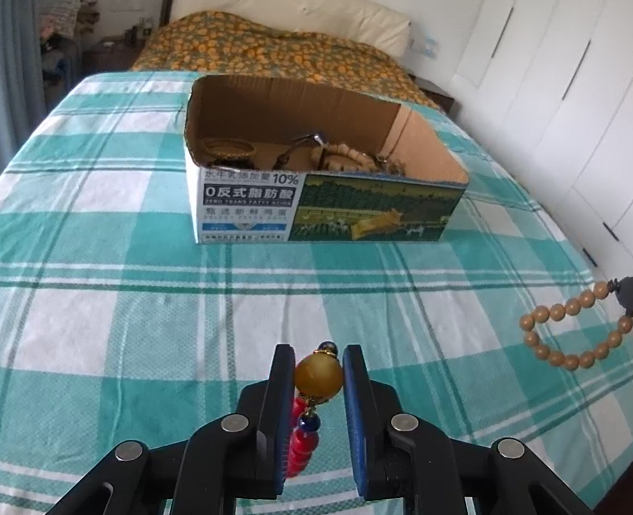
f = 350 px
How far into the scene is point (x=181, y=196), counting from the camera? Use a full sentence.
Point (x=181, y=196) has a depth from the camera of 34.2 cm.
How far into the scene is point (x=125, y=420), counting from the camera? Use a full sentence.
Point (x=125, y=420) has a depth from the camera of 17.8 cm.
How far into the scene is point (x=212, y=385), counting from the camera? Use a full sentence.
Point (x=212, y=385) has a depth from the camera of 21.4 cm.
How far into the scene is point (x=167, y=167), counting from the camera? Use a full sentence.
Point (x=167, y=167) has a depth from the camera of 37.1 cm.
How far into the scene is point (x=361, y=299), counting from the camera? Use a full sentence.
Point (x=361, y=299) has a depth from the camera of 30.4 cm.
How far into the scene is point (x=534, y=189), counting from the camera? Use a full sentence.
Point (x=534, y=189) has a depth from the camera of 196.3 cm.
